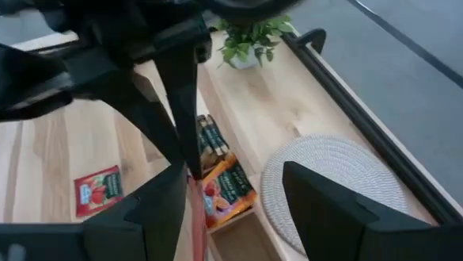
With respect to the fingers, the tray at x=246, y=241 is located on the right.
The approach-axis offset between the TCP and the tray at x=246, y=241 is one hundred sixty-nine millimetres.
